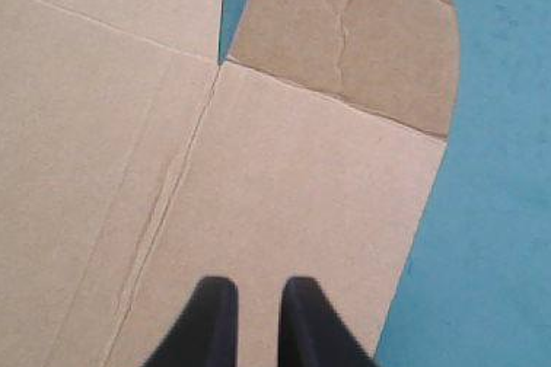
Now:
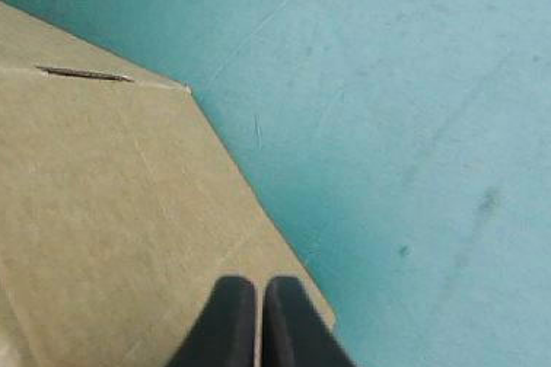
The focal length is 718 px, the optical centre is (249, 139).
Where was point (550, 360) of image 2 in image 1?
[482, 108]
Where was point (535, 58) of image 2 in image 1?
out of view
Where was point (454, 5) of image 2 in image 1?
out of view
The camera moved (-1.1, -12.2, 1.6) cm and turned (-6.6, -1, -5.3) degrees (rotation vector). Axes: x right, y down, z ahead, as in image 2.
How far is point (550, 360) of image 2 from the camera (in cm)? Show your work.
In image 1: (482, 108)
Lens distortion: small
Without the rotation = (482, 108) rotated by (6.6, 1, 5.3) degrees = (504, 47)
Shift in y = 47 - 360 = -313 px
Pixels from centre = 47 - 139 = -92 px
Depth = (focal length * move down - pixels from centre * move ahead) / shift = (718 * (-12.2) - (-92) * 1.6) / (-313) = (-8759.6 - (-147.2)) / (-313) = -8612.4 / (-313) = 27.5 cm
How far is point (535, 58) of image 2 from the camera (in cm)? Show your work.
In image 1: out of view, so can't triangulate
Depth ≈ 28.3 cm
